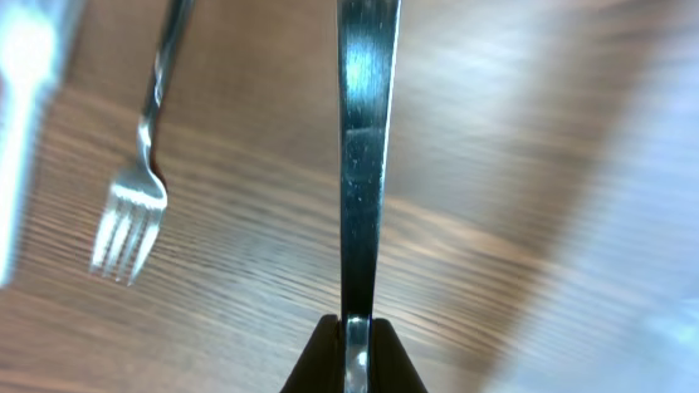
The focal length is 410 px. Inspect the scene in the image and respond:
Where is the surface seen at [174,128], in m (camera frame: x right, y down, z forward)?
(-0.077, -0.030, 0.180)

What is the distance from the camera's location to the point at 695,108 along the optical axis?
172 mm

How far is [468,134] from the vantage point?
178 mm

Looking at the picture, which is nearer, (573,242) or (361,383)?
(361,383)

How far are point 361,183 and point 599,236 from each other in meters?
0.165

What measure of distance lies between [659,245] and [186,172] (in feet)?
0.746

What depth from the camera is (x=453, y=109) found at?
0.574ft

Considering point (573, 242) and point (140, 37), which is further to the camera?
point (573, 242)

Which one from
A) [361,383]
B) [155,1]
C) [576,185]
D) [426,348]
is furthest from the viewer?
[426,348]

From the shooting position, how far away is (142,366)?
22.3 centimetres

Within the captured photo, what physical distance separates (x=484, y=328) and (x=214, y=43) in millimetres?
187

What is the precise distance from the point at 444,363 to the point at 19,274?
8.72 inches

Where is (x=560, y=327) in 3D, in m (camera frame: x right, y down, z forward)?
(0.110, 0.068, 0.210)

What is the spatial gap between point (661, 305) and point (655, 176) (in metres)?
0.072

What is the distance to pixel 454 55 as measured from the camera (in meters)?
0.167

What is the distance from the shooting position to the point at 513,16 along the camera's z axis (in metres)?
0.162

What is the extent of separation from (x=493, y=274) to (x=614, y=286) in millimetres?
63

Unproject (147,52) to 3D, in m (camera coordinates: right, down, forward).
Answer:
(-0.084, -0.060, 0.170)

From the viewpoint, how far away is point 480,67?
16.9 cm

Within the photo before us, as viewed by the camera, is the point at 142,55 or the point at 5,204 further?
the point at 5,204

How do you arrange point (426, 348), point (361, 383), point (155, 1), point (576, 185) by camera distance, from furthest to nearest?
1. point (426, 348)
2. point (576, 185)
3. point (155, 1)
4. point (361, 383)

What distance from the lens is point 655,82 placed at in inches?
6.64

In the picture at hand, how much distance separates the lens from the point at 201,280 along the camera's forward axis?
0.205 m
